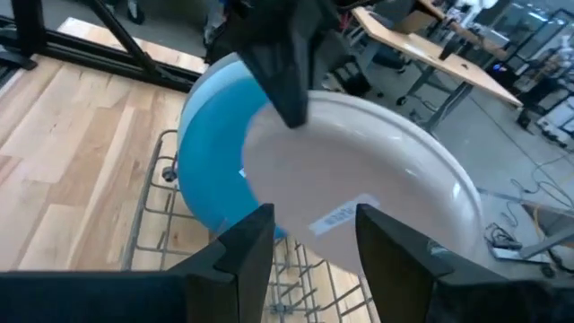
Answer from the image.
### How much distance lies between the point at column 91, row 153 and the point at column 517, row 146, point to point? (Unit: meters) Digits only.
5.204

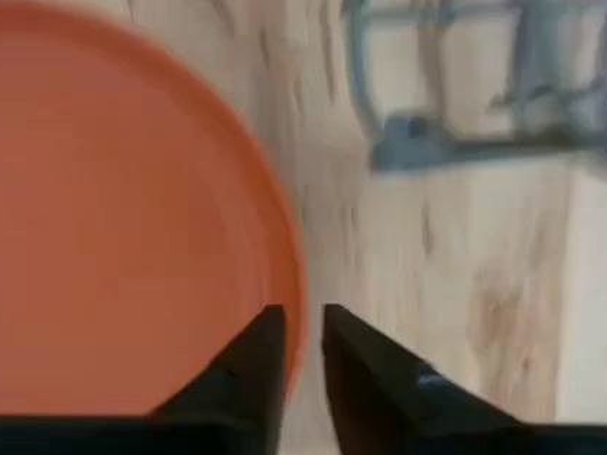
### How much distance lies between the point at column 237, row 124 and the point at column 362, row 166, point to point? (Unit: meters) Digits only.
0.053

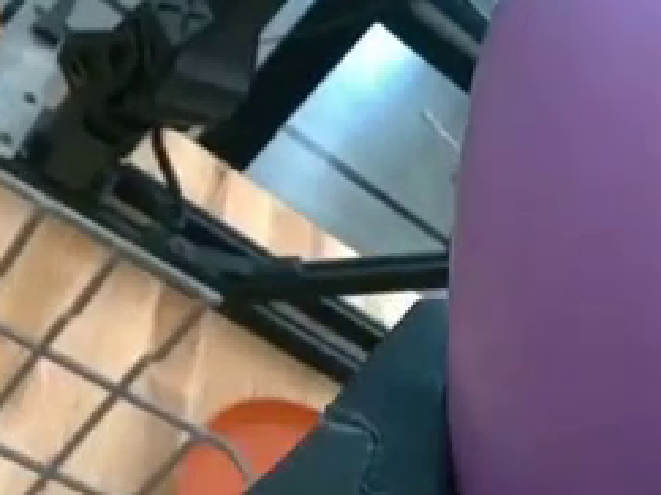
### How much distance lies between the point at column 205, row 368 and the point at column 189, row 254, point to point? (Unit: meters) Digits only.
0.082

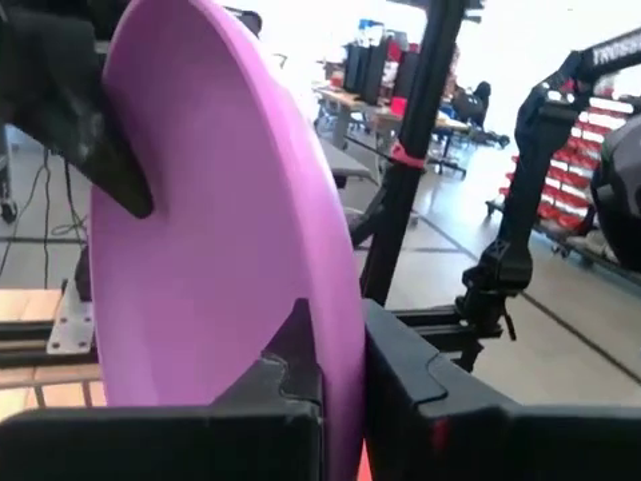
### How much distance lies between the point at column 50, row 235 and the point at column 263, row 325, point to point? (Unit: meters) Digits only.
2.561

